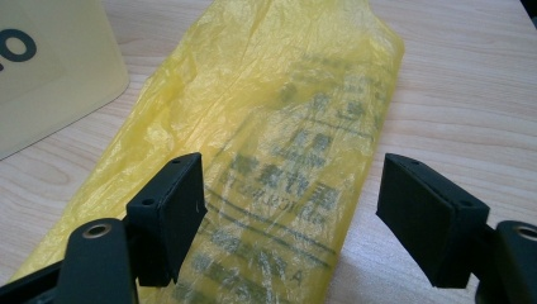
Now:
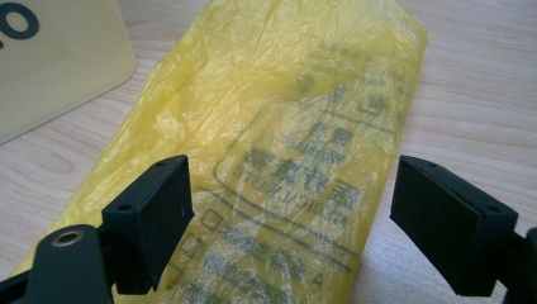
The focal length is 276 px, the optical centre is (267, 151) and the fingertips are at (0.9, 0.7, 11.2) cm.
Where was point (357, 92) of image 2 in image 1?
[336, 99]
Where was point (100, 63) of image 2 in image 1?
[94, 81]
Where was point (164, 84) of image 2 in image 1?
[154, 98]
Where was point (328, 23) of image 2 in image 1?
[309, 35]
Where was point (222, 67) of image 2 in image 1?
[209, 80]
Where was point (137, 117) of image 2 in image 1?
[128, 129]
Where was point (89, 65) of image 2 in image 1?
[84, 82]
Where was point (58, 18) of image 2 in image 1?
[55, 41]
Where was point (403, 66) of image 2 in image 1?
[379, 73]
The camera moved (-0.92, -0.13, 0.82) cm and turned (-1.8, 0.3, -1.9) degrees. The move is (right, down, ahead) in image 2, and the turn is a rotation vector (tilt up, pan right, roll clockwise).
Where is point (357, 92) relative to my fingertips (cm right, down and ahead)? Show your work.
Same point in image 1: (336, 99)
Lens distortion: small
With the camera's turn undone = (336, 99) rotated by (1.8, -0.3, 1.9) degrees = (337, 92)
Parallax in x = 337 - 357 = -20 px
Pixels from centre = 337 - 267 = 70 px
Depth = (focal length × move right - pixels from centre × move ahead) / parallax = (276 × (-0.92) - 70 × 0.82) / (-20) = (-253.92 - 57.4) / (-20) = -311.32 / (-20) = 15.6 cm
Right of the camera = (x - centre x) × depth / focal length = (357 - 267) × 15.6 / 276 = 5.1 cm
Down from the camera = (y - centre y) × depth / focal length = (92 - 151) × 15.6 / 276 = -3.3 cm
From the fingertips = (right, down, depth) - fingertips = (5.1, -3.3, 15.6) - (0.9, 0.7, 11.2) = (4.2, -4.0, 4.4) cm
Is that point where the fingertips would close? no
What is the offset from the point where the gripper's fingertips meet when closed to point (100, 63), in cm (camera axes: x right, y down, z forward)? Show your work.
Same point in image 1: (94, 81)
Lens distortion: small
With the camera's turn undone = (94, 81) rotated by (1.8, -0.3, 1.9) degrees = (93, 66)
Parallax in x = 93 - 100 = -7 px, too small to triangulate
Depth ≈ 15.8 cm
Right of the camera ≈ -9.7 cm
Down from the camera ≈ -5.1 cm
From the fingertips = (right, down, depth) - fingertips = (-9.7, -5.1, 15.8) - (0.9, 0.7, 11.2) = (-10.6, -5.8, 4.6) cm
Is that point where the fingertips would close? no
